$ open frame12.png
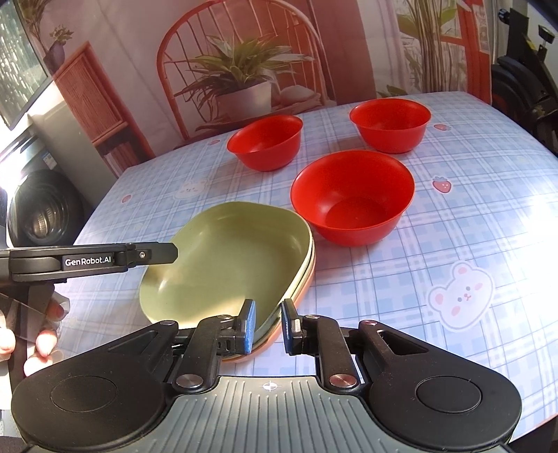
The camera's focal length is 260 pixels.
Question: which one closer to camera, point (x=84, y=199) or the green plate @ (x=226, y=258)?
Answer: the green plate @ (x=226, y=258)

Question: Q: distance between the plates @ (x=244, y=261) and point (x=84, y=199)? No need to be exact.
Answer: 157 cm

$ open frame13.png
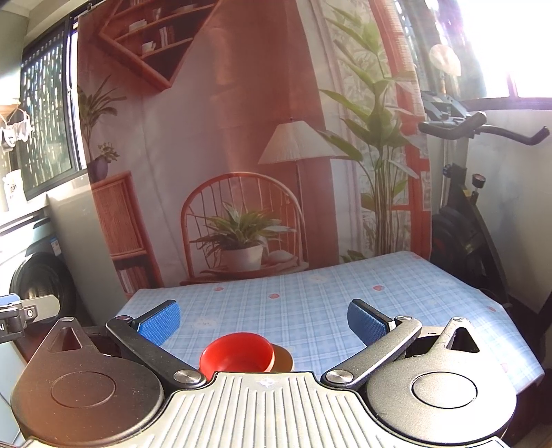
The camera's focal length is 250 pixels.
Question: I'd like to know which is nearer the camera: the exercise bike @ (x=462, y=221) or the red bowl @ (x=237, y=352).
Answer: the red bowl

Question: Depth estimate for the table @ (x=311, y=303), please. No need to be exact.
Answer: 61 cm

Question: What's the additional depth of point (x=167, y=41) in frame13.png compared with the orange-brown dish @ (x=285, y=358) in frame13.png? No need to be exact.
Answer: 25 cm

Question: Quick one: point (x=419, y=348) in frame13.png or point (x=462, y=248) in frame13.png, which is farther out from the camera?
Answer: point (x=462, y=248) in frame13.png

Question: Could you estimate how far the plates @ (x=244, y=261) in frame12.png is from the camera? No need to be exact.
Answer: 22 cm

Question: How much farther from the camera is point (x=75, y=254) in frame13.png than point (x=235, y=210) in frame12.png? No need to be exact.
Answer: 107 cm

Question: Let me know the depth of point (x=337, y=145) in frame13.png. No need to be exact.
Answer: 77 cm

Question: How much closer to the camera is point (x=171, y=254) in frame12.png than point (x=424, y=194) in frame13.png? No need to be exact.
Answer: 60 cm

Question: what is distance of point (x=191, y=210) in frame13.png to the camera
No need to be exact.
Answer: 84 cm

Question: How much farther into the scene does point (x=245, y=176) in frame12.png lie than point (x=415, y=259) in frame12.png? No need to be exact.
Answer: 18 cm

